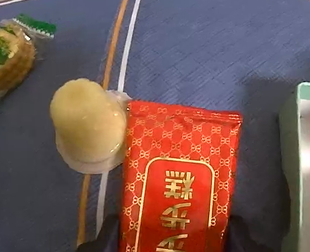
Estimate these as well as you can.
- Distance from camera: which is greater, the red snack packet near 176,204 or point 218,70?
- Point 218,70.
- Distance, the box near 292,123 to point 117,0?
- 15 centimeters.
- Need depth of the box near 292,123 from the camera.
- 11 centimeters.
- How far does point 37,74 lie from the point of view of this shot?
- 16 centimeters.
